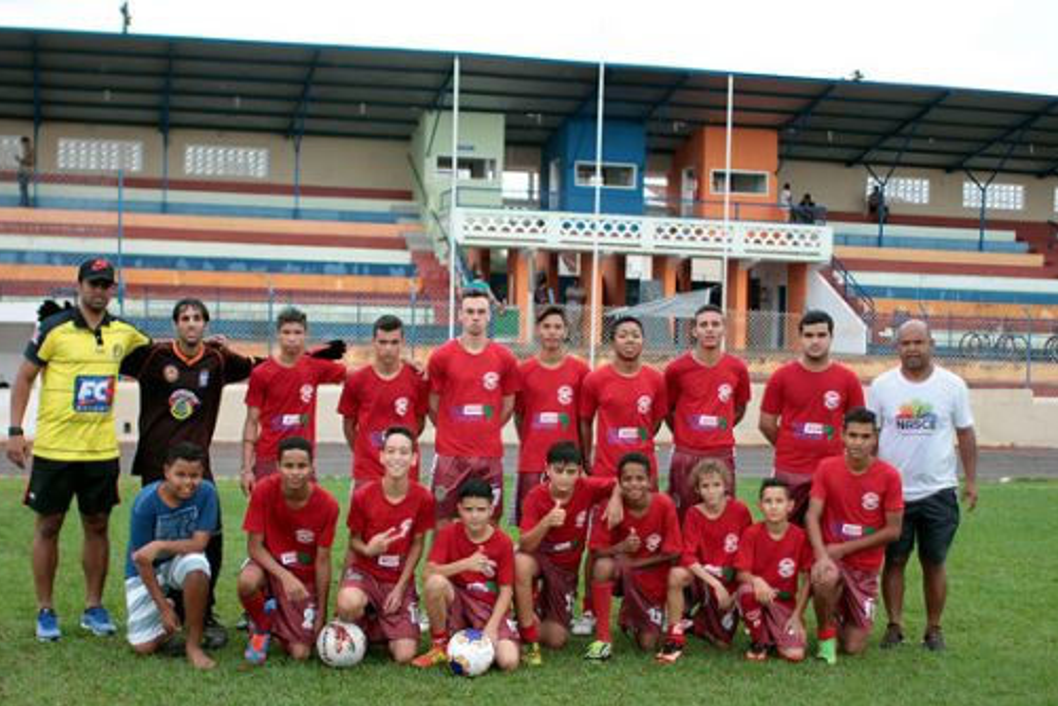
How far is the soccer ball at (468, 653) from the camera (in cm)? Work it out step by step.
Edges: (470, 628), (470, 677)
Physical size ≈ 26.2 cm
Size in pixels = 677 - 628 = 49 px
Focal length ≈ 1180 px
Depth = focal length * physical size / size in pixels = 1180 * 26.2 / 49 = 630.9 cm
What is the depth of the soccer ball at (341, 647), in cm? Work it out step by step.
Edges: (315, 644), (367, 644)
Physical size ≈ 28.3 cm
Size in pixels = 367 - 315 = 52 px
Depth = focal length * physical size / size in pixels = 1180 * 28.3 / 52 = 642.2 cm
